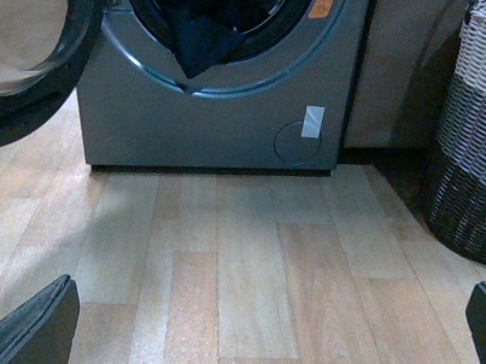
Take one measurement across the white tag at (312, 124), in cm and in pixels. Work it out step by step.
True size ≈ 7.5 cm
Edge pixels: (310, 137), (316, 106)
Size in pixels = sqrt((316 - 310)^2 + (137 - 106)^2) = 32 px
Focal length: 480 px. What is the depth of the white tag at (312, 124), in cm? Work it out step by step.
Distance = focal length * true size / size in pixels = 480 * 7.5 / 32 = 112.5 cm
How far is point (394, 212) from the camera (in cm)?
111.3
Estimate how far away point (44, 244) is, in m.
0.94
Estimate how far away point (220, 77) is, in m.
1.05
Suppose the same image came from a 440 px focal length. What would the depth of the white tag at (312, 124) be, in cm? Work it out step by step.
Distance = focal length * true size / size in pixels = 440 * 7.5 / 32 = 103.1 cm
